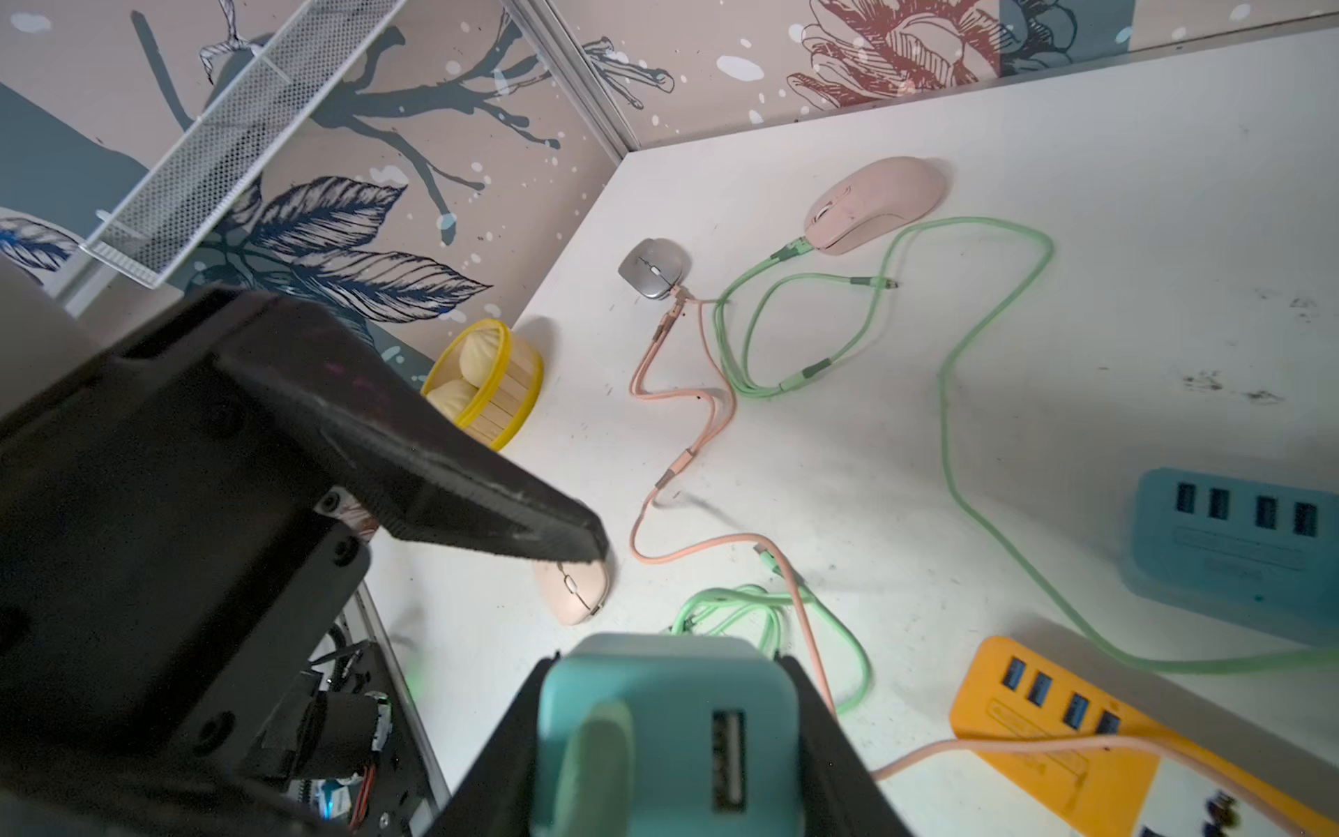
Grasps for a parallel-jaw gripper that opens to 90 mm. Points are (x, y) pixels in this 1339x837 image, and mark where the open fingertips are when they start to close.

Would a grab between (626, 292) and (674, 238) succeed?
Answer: Yes

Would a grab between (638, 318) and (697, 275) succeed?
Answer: No

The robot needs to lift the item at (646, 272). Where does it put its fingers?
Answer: [[629, 295], [683, 250]]

